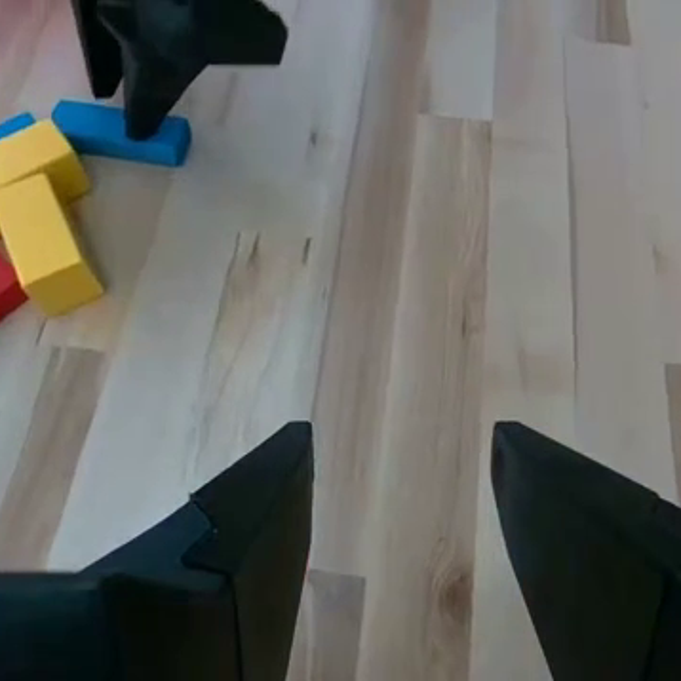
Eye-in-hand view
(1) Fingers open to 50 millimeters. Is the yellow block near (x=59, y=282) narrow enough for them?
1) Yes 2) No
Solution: 1
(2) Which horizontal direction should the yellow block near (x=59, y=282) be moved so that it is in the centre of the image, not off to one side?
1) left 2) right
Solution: 2
